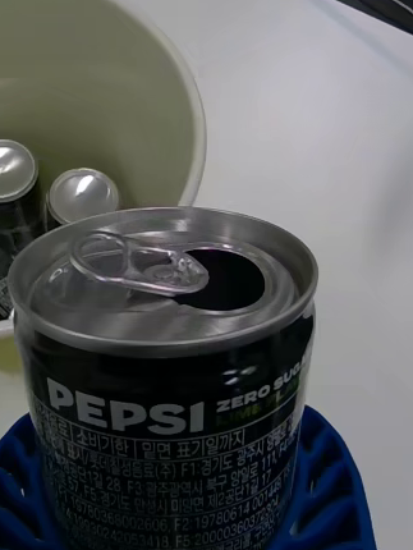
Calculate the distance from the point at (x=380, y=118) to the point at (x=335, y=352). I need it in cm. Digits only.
28.4
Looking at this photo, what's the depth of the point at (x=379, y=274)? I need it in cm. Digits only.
49.9
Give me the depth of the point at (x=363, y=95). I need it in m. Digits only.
0.581
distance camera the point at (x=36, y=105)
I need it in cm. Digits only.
33.2
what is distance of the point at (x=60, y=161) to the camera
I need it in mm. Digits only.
373
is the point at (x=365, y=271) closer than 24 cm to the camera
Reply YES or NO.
NO.
